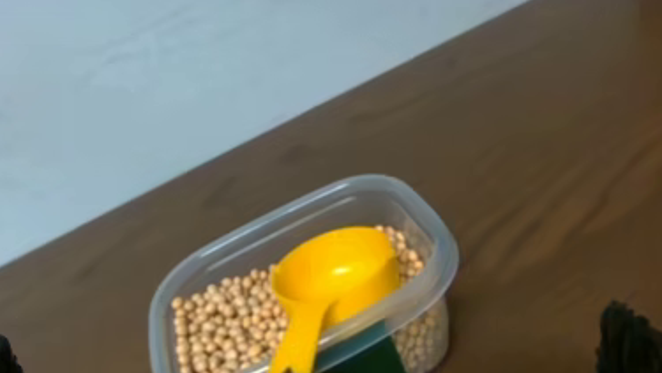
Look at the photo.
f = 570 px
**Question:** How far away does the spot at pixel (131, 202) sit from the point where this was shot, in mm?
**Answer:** 612

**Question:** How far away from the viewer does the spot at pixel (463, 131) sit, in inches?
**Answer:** 19.5

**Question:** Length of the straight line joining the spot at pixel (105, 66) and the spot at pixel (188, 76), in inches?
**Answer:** 3.2

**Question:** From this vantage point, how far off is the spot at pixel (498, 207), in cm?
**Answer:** 39.8

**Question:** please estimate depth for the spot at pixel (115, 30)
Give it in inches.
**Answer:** 21.4

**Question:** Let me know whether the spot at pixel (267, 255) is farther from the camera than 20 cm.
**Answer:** yes

